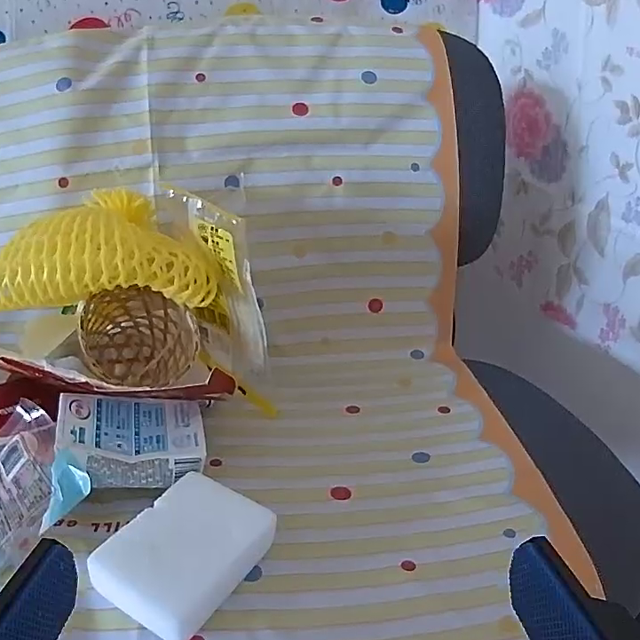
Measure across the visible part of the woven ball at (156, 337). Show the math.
Actual span ≈ 9.0 cm
Edges: (79, 337), (198, 337)
Span in pixels = 198 − 79 = 119 px
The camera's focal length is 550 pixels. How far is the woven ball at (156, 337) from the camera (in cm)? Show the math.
Depth = focal length × actual span ÷ span in pixels = 550 × 9.0 ÷ 119 = 41.6 cm
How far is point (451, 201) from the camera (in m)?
0.510
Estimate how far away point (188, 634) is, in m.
0.272
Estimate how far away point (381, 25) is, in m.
0.463
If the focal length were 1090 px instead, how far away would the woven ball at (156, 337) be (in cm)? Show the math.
Depth = focal length × actual span ÷ span in pixels = 1090 × 9.0 ÷ 119 = 82.4 cm
